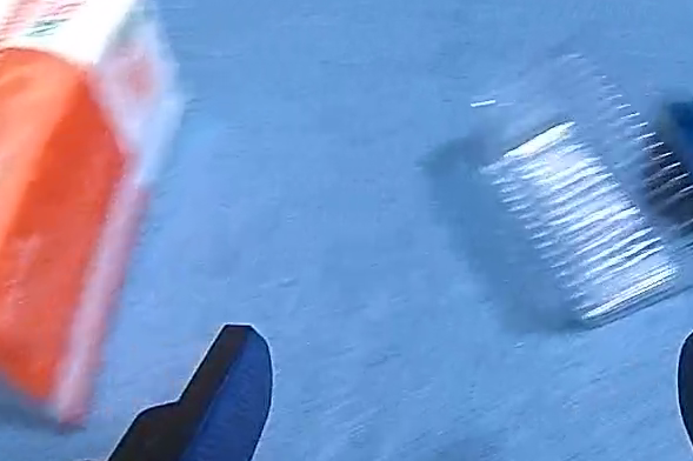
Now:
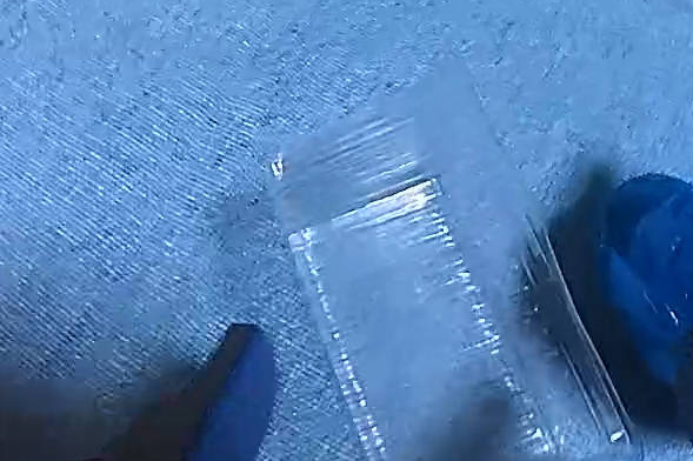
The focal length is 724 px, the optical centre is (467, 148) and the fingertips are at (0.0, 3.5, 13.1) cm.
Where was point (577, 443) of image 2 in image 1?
out of view
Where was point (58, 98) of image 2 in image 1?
[291, 110]
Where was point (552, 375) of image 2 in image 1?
[678, 232]
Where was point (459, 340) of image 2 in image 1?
[611, 215]
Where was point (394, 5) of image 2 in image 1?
[518, 20]
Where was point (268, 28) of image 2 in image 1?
[432, 48]
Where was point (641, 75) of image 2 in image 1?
out of view
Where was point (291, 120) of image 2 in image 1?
[465, 100]
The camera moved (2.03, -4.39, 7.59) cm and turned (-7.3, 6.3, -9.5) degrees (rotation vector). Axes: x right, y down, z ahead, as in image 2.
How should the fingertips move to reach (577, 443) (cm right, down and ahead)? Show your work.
In image 1: out of view, so can't triangulate
Estimated depth: about 14.7 cm
Right of the camera: about 2.4 cm
Down from the camera: about 6.4 cm
From the fingertips = (right, down, depth) - fingertips = (2.4, 6.4, 14.7) - (0.0, 3.5, 13.1) = (2.4, 2.9, 1.6) cm
Between the fingers? no
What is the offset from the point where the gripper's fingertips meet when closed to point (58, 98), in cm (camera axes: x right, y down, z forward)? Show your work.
In image 1: (291, 110)
Lens distortion: too large to triangulate
Estimated depth: about 15.8 cm
Right of the camera: about -10.1 cm
Down from the camera: about -1.2 cm
From the fingertips = (right, down, depth) - fingertips = (-10.1, -1.2, 15.8) - (0.0, 3.5, 13.1) = (-10.1, -4.7, 2.7) cm
Between the fingers? no
